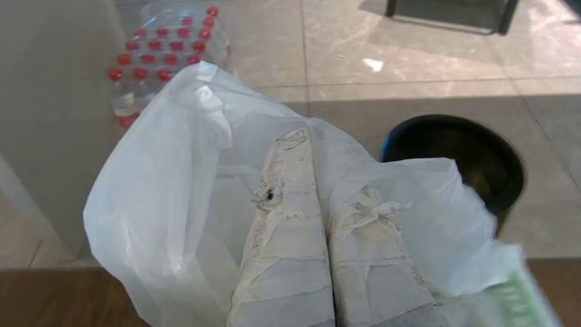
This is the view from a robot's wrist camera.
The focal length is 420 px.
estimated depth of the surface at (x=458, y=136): 70 cm
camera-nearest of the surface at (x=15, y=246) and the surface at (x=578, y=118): the surface at (x=15, y=246)
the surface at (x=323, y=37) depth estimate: 153 cm
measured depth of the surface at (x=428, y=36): 152 cm
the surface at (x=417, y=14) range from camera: 164 cm
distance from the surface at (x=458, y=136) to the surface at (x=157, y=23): 90 cm
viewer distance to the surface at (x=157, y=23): 120 cm
